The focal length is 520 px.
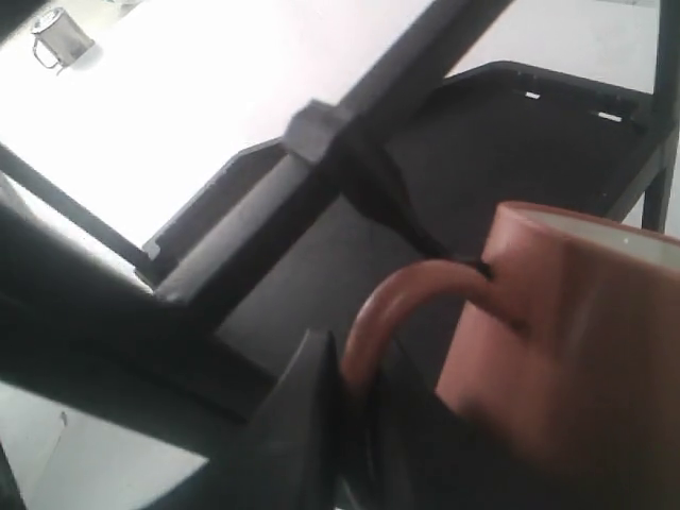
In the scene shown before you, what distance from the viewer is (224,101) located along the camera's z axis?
74.7 cm

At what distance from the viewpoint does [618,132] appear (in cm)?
28.0

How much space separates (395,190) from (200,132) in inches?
25.31

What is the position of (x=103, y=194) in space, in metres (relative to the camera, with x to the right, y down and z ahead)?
(-0.317, -0.052, 0.711)

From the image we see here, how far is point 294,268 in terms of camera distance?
0.312 m

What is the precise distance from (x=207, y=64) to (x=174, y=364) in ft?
2.618

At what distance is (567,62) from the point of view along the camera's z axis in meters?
0.544

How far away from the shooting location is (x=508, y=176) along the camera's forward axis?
11.38 inches

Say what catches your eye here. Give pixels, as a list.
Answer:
- pink mug (575, 339)

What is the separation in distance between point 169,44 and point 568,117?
0.792 metres

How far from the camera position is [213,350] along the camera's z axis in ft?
0.366

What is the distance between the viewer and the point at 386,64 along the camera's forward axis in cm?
12.1

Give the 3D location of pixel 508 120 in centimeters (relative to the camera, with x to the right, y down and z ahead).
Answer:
(10.1, -6.7, 31.4)

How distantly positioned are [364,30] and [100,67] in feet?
1.720

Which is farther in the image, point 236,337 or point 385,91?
point 236,337

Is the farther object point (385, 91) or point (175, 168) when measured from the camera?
point (175, 168)

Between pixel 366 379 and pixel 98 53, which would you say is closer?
pixel 366 379

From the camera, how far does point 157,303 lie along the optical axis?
9.9 centimetres
